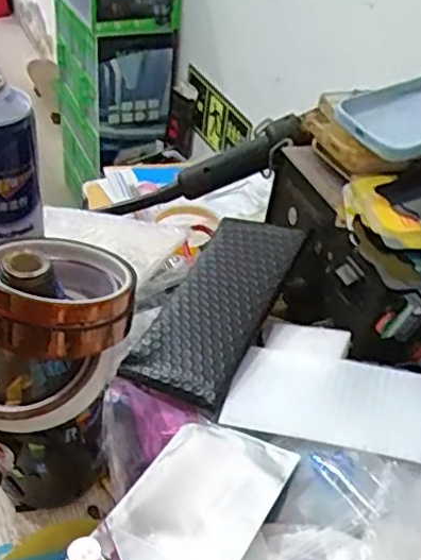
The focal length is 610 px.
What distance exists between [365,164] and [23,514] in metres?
0.37

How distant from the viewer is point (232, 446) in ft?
1.32

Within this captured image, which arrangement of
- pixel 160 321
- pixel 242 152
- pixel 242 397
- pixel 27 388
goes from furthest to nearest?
pixel 242 152 → pixel 160 321 → pixel 242 397 → pixel 27 388

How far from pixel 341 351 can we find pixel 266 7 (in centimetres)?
117.5

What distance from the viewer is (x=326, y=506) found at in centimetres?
37.6

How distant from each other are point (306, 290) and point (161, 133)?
1.32 meters

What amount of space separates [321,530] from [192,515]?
8.1cm

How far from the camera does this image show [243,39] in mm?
1544

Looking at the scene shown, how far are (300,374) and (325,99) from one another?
0.24 m

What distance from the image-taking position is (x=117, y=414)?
17.26 inches

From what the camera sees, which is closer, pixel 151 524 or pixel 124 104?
pixel 151 524

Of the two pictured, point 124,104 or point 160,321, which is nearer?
point 160,321

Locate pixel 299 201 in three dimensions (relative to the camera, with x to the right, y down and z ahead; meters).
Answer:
(0.075, -0.064, 0.563)

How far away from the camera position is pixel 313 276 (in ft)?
1.83

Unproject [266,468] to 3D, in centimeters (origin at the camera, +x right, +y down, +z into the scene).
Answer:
(3.7, 12.3, 38.8)

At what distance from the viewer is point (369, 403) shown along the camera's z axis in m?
0.43

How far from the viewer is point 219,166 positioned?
599 millimetres

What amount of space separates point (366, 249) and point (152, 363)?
6.74 inches

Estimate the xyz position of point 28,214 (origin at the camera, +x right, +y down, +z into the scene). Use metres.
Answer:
(-0.134, -0.047, 0.455)

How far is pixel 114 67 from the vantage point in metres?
1.66

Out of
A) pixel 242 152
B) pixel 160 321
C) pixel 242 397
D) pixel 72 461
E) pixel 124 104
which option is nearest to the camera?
pixel 72 461

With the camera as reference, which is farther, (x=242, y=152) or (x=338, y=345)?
(x=242, y=152)

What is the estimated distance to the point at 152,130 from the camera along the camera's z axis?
5.900 ft
